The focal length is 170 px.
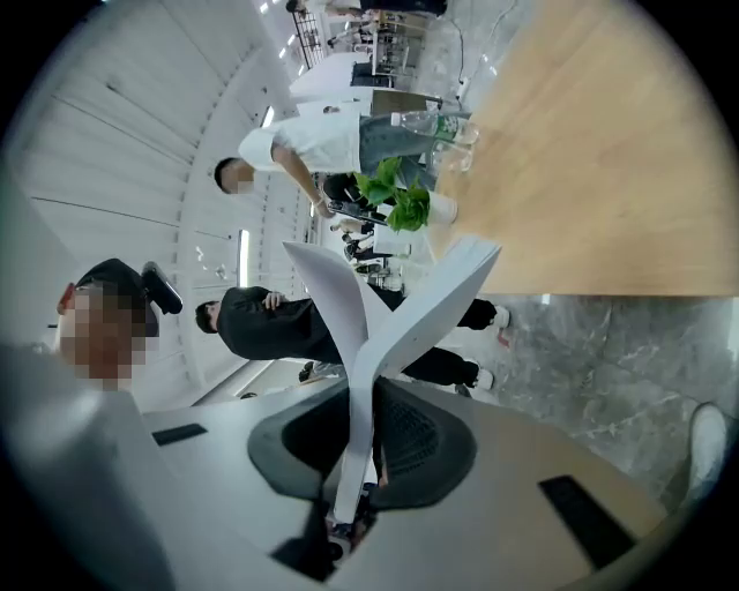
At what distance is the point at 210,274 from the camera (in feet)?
7.163

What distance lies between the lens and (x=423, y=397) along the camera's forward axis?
74mm

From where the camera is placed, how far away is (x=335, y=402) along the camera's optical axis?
0.078 meters

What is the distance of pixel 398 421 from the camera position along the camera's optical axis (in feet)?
0.242

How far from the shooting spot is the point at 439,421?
0.179 ft

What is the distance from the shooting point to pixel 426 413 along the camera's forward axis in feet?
0.199

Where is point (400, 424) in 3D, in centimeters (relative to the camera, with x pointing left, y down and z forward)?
(-1.5, 6.5, 7.3)

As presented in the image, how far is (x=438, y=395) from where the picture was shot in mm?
74

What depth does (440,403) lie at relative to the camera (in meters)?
0.067
